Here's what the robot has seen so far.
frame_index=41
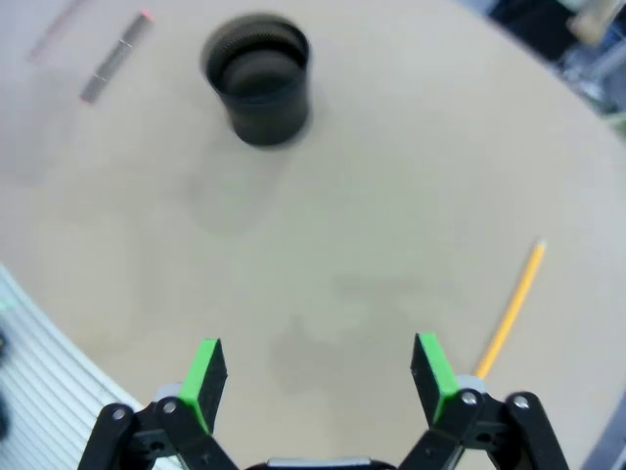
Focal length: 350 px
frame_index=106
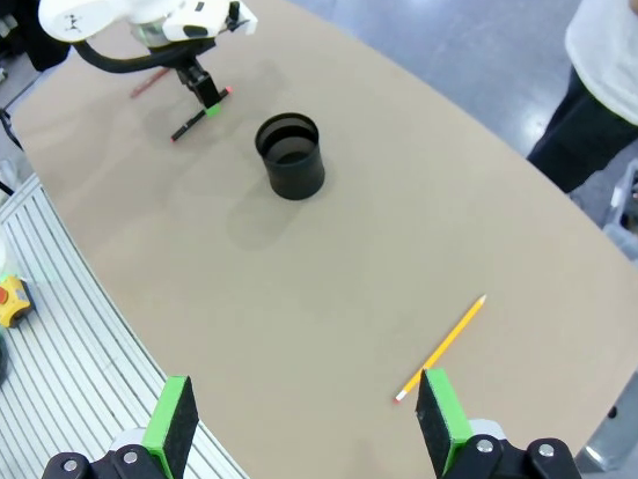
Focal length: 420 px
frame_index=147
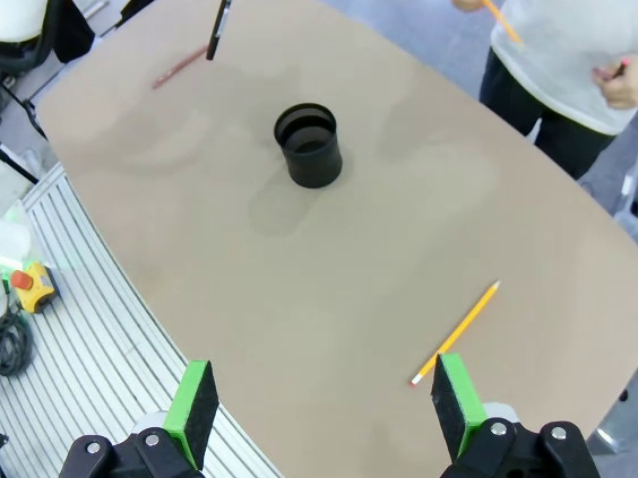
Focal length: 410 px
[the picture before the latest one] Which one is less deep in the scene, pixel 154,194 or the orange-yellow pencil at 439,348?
the orange-yellow pencil at 439,348

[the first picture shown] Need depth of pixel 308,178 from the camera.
13.1 inches

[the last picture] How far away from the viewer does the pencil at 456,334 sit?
19.7 inches

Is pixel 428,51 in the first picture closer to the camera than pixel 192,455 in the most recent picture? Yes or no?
no

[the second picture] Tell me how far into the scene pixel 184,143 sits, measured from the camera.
25.8 inches

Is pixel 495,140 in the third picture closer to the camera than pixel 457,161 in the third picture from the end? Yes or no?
no

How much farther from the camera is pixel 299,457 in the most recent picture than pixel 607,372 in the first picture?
6.3 inches

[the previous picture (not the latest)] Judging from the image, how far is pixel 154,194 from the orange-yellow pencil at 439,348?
18.8 inches

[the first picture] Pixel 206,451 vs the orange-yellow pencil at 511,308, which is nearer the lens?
pixel 206,451

